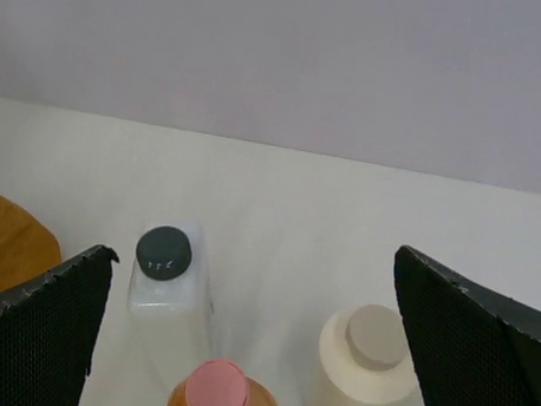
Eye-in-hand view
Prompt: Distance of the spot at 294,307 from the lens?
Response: Close to 47.0 centimetres.

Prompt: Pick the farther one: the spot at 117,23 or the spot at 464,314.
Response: The spot at 117,23 is more distant.

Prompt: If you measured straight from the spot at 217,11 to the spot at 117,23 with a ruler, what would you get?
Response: Somewhere around 13.0 centimetres.

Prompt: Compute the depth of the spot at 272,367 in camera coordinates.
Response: 42.9 centimetres.

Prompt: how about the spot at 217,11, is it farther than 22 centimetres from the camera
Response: Yes

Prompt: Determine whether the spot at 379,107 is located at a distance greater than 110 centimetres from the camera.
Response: No

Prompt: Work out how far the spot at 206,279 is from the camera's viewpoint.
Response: About 33.3 centimetres from the camera.

